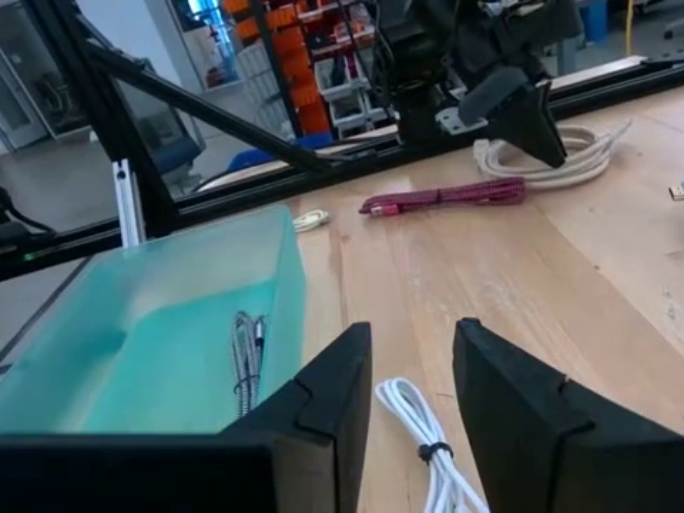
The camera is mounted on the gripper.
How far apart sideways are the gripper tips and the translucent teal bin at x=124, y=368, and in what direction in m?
Taken left-right from the claw, the translucent teal bin is located 0.210 metres to the left.
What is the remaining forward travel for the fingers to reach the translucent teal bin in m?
The gripper's remaining advance to be level with the translucent teal bin is 0.226 metres.
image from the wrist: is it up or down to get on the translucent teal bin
In the wrist camera image, pointing straight at the translucent teal bin requires the gripper to move down.
